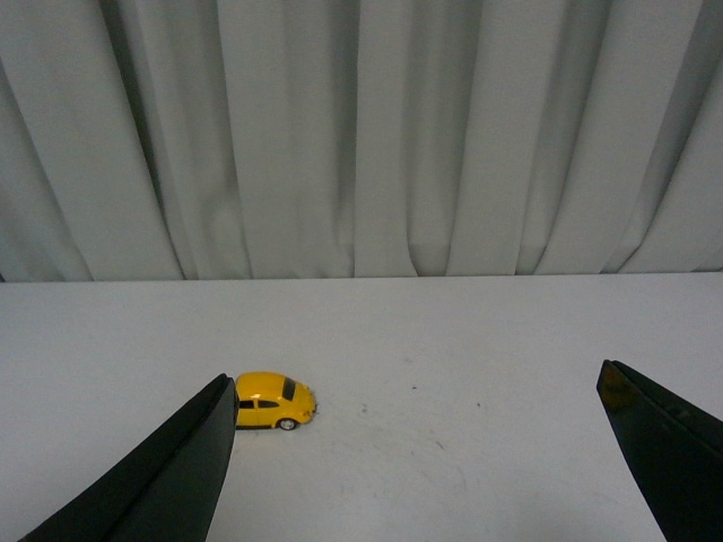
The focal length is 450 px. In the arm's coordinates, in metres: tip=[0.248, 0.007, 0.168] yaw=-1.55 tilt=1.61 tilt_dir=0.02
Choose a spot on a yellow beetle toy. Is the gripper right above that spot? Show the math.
Yellow beetle toy: at (273, 402)
Spot straight below the gripper: below the picture
Gap right in the picture: about -0.084 m
Gap up in the picture: about 0.197 m
Picture right, in the arm's axes = (cos(yaw), sin(yaw)) = (cos(-1.55), sin(-1.55)) = (0.021, -1.000)
Picture up, in the arm's axes = (-sin(yaw), cos(yaw)) = (1.000, 0.021)
Move = gap right * picture right + gap up * picture up = -0.084 * (0.021, -1.000) + 0.197 * (1.000, 0.021) = (0.195, 0.088) m
New position = tip + move = (0.248, 0.007) + (0.195, 0.088) = (0.443, 0.095) m
Length of the move = sqrt(0.195^2 + 0.088^2) = 0.214 m
Lined up (within 0.02 m)? 0.214 >= 0.02, so no
